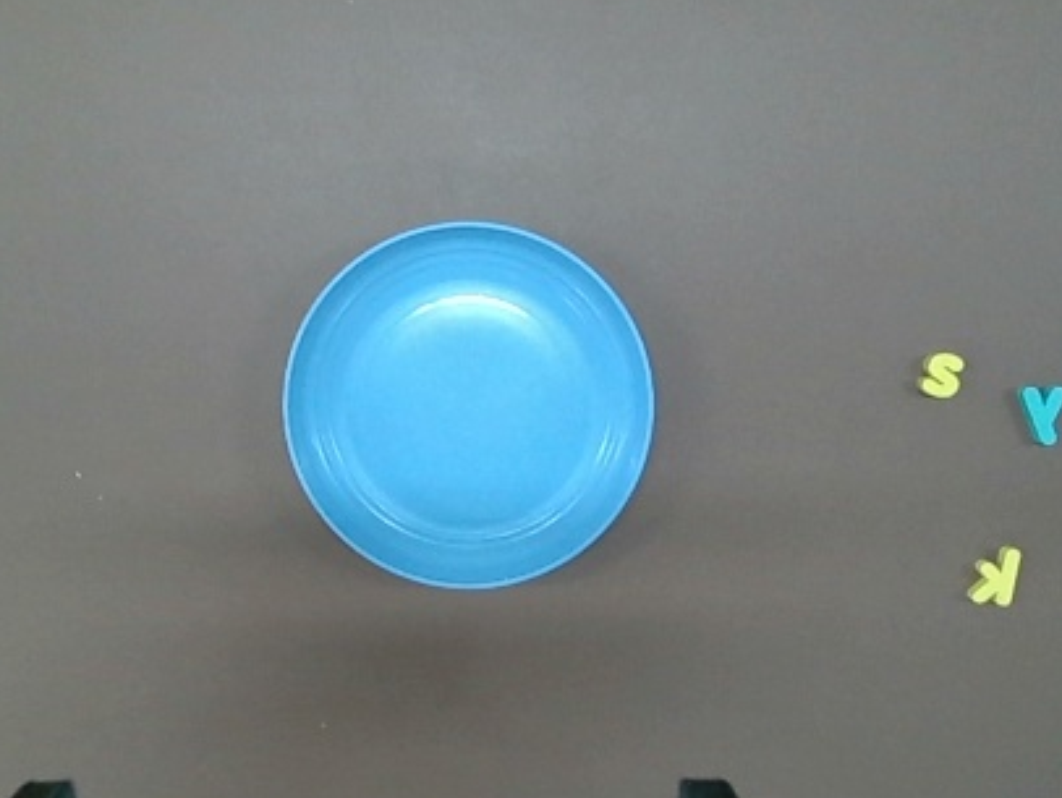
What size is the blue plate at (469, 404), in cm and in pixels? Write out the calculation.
Actual size ≈ 19.9 cm
Edges: (283, 406), (655, 406)
Size in pixels = 655 − 283 = 372 px
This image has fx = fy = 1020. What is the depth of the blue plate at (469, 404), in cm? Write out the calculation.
Distance from the camera = focal length × actual size ÷ size in pixels = 1020 × 19.9 ÷ 372 = 54.6 cm
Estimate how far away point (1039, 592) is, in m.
0.572
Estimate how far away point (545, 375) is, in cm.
55.8
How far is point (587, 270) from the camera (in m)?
0.532
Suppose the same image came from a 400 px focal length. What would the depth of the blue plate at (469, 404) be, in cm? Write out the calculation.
Distance from the camera = focal length × actual size ÷ size in pixels = 400 × 19.9 ÷ 372 = 21.4 cm
